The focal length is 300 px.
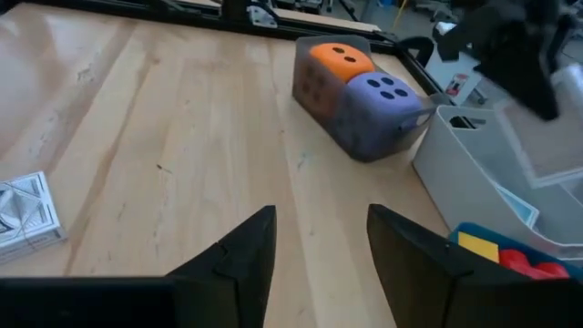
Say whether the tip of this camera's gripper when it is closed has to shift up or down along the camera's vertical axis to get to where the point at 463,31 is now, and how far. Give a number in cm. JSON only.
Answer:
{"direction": "up", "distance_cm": 12.3}

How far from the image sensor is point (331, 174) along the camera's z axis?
0.353 meters

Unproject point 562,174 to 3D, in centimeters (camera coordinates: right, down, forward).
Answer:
(24.4, 0.8, 26.4)

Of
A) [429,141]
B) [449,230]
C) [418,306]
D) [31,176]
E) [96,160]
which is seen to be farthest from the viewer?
[429,141]

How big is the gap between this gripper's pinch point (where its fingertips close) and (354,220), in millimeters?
214

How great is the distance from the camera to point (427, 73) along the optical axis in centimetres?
58.5

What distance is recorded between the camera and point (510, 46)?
9.82 inches

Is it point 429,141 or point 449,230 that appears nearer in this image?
point 449,230

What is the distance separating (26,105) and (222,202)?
26.0 cm

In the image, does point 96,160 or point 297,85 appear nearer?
point 96,160

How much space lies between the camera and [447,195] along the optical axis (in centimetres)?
33.0

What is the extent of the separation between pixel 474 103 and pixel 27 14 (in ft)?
9.596

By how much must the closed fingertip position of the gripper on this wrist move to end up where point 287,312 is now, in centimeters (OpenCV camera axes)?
(-1.5, 9.7, 12.3)

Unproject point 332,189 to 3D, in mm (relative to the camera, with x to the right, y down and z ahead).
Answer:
(45, 26, 337)

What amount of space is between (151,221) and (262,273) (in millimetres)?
220

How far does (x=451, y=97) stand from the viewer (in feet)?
6.680

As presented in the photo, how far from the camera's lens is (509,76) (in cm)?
26.0

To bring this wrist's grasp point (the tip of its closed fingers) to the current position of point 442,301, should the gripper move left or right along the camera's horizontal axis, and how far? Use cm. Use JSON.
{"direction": "right", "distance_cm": 2.1}

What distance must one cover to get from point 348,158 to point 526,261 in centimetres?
20.8

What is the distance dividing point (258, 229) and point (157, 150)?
283mm

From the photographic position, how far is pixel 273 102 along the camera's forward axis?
437 mm

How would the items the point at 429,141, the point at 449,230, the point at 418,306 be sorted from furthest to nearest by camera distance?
the point at 429,141
the point at 449,230
the point at 418,306

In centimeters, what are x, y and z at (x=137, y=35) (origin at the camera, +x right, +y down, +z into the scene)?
(-26.7, -22.4, 50.0)

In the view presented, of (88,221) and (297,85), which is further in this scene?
(297,85)

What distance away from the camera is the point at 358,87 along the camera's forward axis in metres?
0.352

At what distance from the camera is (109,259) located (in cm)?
23.4

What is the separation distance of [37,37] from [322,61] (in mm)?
423
